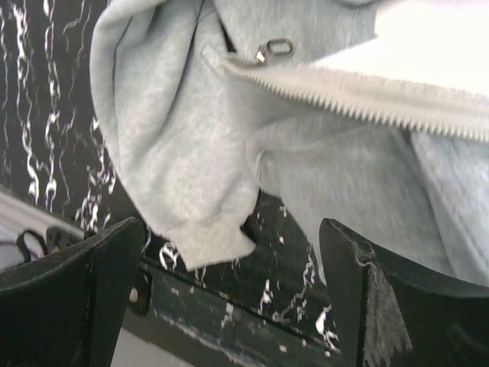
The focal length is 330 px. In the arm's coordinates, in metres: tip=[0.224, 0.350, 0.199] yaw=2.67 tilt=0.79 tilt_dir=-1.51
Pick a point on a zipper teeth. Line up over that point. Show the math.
Zipper teeth: pixel (368, 114)
Spot straight below the gripper: (324, 169)
Gap right in the image ≈ 0.056 m
Gap up in the image ≈ 0.050 m
Image right, in the arm's axes = (cos(yaw), sin(yaw)) = (cos(2.67), sin(2.67)) = (-0.891, 0.454)
Image up, in the arm's axes = (-sin(yaw), cos(yaw)) = (-0.454, -0.891)
Move = gap right × image right + gap up × image up = 0.056 × (-0.891, 0.454) + 0.050 × (-0.454, -0.891) = (-0.073, -0.019) m
Target = tip + move = (0.224, 0.350) + (-0.073, -0.019) = (0.151, 0.331) m
Length of the move = √((-0.073)² + (-0.019)²) = 0.075 m
Lined up before moving (within 0.02 m)? 0.075 ≥ 0.02, so no
